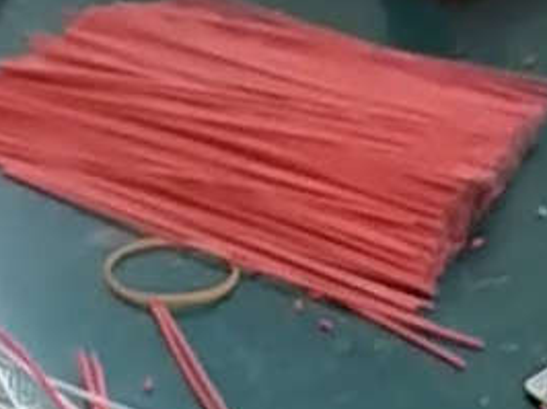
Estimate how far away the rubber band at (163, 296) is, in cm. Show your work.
Endpoints: (104, 258), (234, 290)
Actual size: about 3.3 cm
Apparent size = sqrt((234 - 104)^2 + (290 - 258)^2) = 134 px
Focal length: about 1250 px
Distance from the camera = focal length * actual size / apparent size = 1250 * 3.3 / 134 = 30.8 cm
